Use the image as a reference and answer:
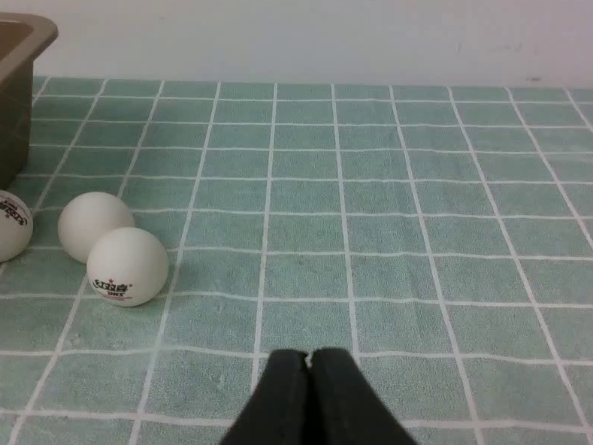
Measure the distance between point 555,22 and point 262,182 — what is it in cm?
28.9

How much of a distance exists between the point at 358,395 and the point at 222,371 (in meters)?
0.232

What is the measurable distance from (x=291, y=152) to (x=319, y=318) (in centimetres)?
17.4

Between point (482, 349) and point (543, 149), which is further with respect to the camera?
point (543, 149)

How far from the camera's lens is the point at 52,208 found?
0.427m

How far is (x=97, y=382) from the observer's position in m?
0.312

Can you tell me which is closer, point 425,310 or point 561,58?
point 425,310

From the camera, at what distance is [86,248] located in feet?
1.180

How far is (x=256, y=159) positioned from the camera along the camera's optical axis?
18.99 inches

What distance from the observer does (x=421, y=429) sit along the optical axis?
0.293 m

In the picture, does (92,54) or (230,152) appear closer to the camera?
(230,152)

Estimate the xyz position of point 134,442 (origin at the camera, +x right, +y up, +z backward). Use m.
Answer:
(-0.068, -0.092, -0.285)

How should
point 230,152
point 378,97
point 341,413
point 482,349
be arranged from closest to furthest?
point 341,413 < point 482,349 < point 230,152 < point 378,97

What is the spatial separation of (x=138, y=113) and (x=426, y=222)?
252 millimetres

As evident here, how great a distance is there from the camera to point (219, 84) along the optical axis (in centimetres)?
58.5

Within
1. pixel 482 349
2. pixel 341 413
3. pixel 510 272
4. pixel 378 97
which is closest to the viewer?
pixel 341 413

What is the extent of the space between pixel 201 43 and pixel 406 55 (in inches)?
6.84

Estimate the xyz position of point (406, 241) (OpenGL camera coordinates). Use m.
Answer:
(0.065, -0.011, -0.405)

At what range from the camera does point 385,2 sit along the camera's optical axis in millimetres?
550

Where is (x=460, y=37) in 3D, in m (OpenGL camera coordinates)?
(0.135, 0.153, -0.568)

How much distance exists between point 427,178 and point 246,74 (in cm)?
20.7

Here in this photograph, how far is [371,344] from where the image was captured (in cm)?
33.4

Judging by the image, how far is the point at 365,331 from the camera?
342 mm
